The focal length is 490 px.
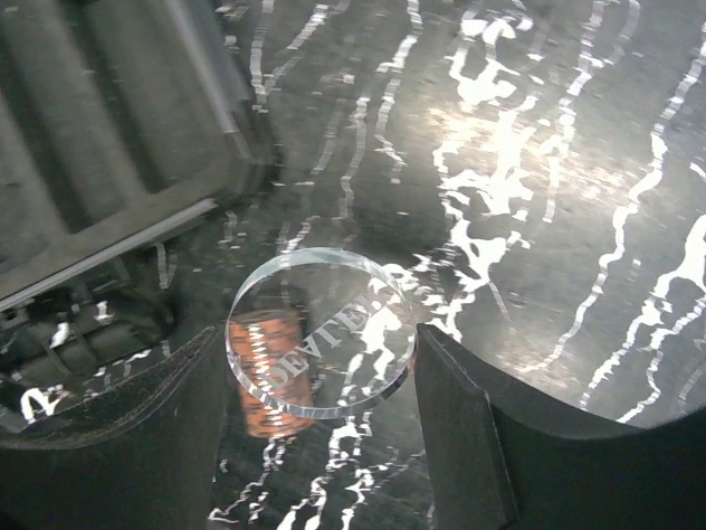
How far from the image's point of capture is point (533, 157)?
24.9 cm

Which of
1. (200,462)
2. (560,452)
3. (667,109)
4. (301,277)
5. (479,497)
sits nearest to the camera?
(560,452)

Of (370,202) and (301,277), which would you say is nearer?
(301,277)

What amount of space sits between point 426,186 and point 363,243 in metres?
0.046

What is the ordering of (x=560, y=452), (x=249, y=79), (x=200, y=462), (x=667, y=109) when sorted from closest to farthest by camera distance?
(x=560, y=452) < (x=200, y=462) < (x=667, y=109) < (x=249, y=79)

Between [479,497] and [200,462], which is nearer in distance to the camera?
[479,497]

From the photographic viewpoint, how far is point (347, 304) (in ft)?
0.463

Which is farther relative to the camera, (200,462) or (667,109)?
(667,109)

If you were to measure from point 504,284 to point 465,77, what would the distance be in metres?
0.109

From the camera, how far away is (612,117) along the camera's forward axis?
0.787ft

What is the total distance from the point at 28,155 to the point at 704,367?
364mm

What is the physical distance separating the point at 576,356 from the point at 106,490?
0.254 m

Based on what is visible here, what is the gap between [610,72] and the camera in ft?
0.776

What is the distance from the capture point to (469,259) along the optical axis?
0.867 feet

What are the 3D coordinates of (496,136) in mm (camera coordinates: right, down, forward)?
(73, -65, 251)

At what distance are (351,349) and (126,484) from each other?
0.084 meters

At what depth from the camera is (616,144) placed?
0.242 m

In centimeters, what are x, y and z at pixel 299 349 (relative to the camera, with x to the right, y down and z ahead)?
(-1.6, 2.5, 14.3)

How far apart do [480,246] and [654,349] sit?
0.338ft

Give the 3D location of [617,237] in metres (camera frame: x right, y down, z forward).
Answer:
(0.133, -0.014, 0.249)

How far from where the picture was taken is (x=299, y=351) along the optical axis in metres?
0.143

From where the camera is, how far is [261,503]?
0.317m

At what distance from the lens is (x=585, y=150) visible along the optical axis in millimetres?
245
